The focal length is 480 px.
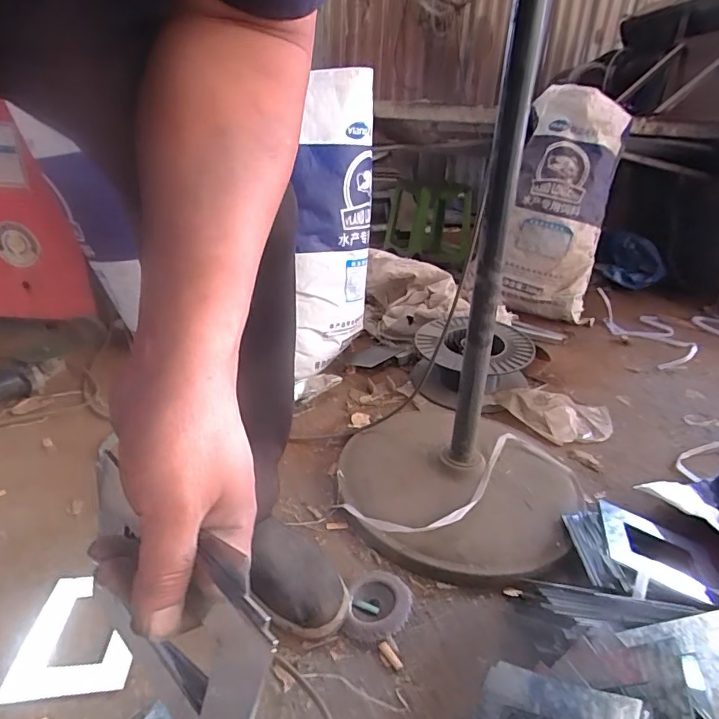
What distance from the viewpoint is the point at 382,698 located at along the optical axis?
51.5 centimetres

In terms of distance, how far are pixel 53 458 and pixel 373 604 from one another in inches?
24.43

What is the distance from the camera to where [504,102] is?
0.581m

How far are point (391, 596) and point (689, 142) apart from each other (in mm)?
1826

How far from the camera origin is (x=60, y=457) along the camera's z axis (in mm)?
854

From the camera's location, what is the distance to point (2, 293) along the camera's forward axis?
48.24 inches

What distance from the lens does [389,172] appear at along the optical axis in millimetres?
2675

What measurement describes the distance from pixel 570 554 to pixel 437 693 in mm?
275

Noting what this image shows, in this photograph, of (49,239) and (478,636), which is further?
(49,239)

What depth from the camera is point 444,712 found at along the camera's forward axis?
505mm

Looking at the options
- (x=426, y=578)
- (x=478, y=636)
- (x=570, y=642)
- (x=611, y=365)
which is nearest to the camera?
(x=570, y=642)

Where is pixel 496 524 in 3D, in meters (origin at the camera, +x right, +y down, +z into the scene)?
(0.200, 0.241, 0.708)

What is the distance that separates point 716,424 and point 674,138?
1.117m

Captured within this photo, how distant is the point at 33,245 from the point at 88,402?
456mm

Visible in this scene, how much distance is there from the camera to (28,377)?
1.005 metres

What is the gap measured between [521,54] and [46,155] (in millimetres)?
931

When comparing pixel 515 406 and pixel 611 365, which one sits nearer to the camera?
pixel 515 406

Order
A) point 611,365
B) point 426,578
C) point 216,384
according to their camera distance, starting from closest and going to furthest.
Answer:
1. point 216,384
2. point 426,578
3. point 611,365

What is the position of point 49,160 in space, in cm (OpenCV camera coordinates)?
(-63.7, -40.9, 99.5)

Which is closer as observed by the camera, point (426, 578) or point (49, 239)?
point (426, 578)

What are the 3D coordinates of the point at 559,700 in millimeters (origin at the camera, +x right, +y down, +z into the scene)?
(169, 288, 410)

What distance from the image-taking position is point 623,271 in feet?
6.456

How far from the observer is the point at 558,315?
5.303 ft
